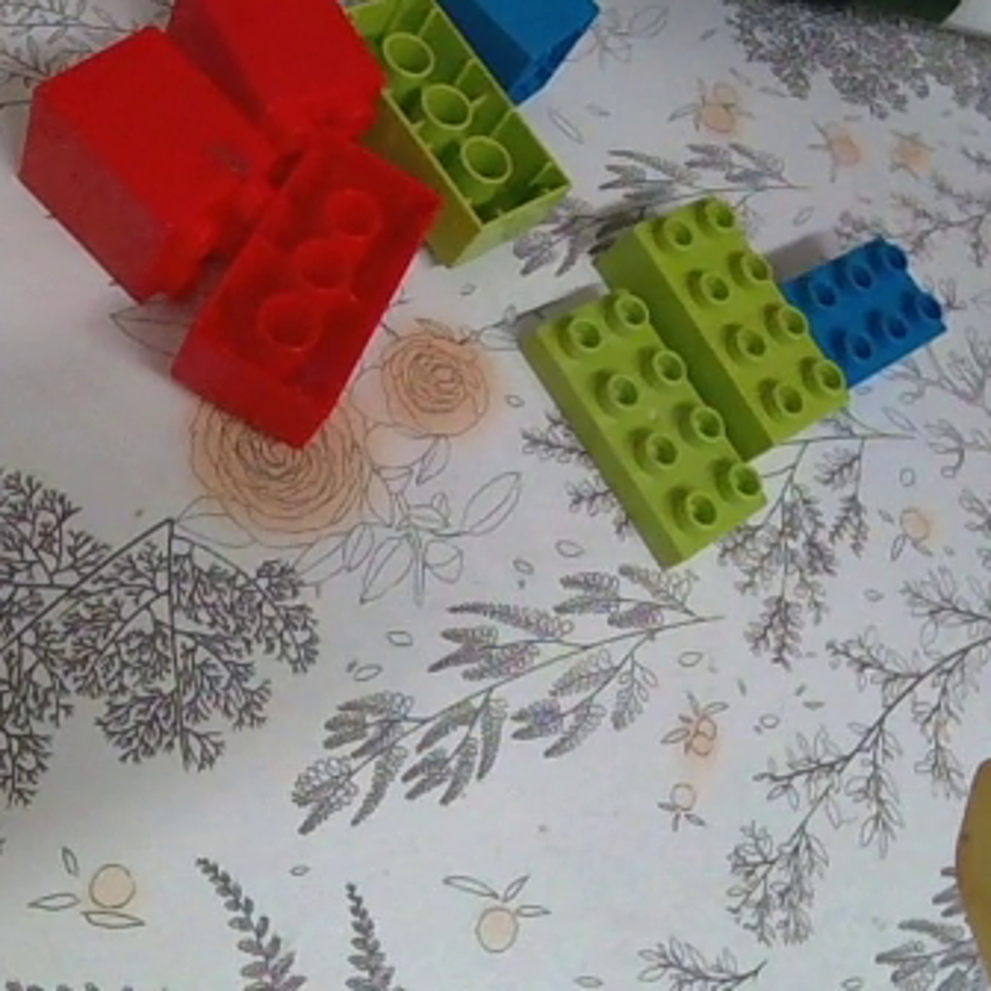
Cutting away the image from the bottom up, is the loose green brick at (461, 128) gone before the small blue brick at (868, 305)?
no

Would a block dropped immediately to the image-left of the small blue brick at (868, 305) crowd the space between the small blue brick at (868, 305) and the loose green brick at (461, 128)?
yes

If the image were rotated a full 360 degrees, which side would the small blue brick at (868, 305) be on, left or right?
right

